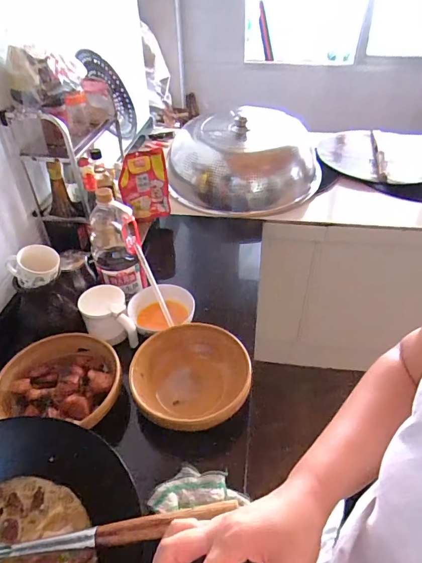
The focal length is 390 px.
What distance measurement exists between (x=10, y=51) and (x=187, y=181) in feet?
2.154

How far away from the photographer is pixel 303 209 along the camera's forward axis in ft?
4.464

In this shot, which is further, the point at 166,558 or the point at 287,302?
the point at 287,302

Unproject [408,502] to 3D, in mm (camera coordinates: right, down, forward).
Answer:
(132, 148, 261)

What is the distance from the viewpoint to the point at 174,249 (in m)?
1.358

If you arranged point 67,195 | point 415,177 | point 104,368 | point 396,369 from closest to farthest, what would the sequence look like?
point 396,369
point 104,368
point 67,195
point 415,177

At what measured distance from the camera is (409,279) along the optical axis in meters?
1.440

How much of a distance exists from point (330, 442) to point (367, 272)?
113.4cm

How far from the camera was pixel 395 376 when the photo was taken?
0.413 metres

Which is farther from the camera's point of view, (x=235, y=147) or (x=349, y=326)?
(x=349, y=326)

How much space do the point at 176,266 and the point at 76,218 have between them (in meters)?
0.472

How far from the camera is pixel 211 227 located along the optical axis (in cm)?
132.2

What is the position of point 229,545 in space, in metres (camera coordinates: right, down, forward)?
(0.014, 0.196, 0.290)

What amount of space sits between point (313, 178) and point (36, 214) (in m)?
0.940

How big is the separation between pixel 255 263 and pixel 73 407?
2.953 ft

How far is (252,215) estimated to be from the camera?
1.295m

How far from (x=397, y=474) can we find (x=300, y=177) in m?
1.214

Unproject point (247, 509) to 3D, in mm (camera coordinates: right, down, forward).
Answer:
(30, 185, 316)

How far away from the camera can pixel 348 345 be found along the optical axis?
1633 millimetres

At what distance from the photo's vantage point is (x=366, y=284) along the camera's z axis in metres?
1.444

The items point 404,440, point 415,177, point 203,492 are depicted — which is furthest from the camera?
point 415,177

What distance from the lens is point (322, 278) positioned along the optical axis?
1427mm
